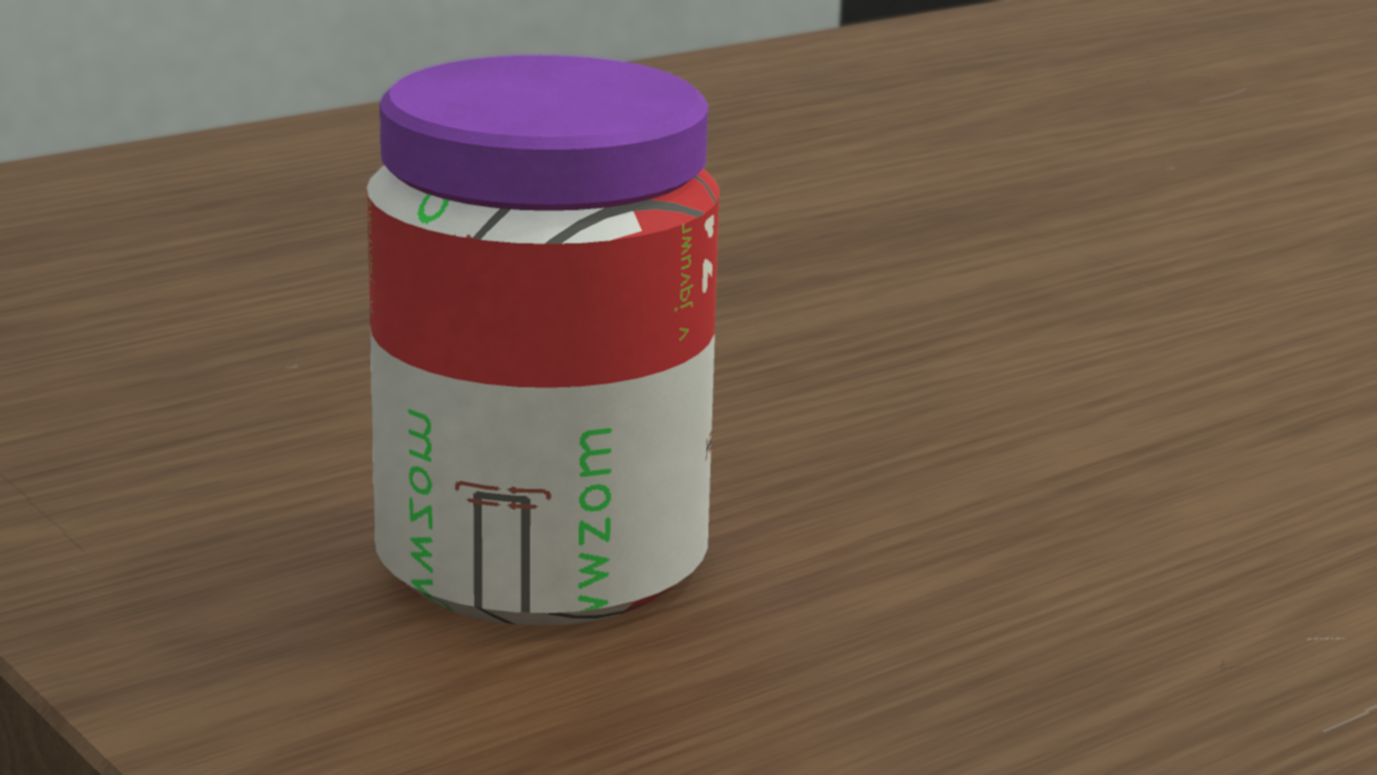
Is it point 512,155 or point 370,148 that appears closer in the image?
point 512,155

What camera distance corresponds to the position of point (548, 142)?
481 millimetres

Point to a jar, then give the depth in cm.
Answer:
[542,335], 49.1 cm

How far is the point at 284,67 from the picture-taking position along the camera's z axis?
12.328ft

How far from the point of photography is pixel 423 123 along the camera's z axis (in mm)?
489

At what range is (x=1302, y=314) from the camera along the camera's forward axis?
712mm

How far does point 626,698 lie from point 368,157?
37.5cm

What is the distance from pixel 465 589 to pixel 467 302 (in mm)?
63

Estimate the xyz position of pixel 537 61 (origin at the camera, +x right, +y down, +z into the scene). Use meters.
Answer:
(-0.032, -0.070, 0.534)

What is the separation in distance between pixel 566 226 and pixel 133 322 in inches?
9.18

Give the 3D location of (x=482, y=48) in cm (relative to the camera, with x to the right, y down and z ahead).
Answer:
(-32.1, -52.7, 389.6)

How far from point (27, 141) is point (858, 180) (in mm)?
2987

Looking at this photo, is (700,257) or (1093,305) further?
(1093,305)

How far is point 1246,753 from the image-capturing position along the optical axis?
1.576 feet

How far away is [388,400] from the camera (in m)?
0.515

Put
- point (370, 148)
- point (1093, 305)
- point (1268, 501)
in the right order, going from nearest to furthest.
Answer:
point (1268, 501) < point (1093, 305) < point (370, 148)

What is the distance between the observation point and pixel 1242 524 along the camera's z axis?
57.8cm

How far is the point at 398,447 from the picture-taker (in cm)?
51.5
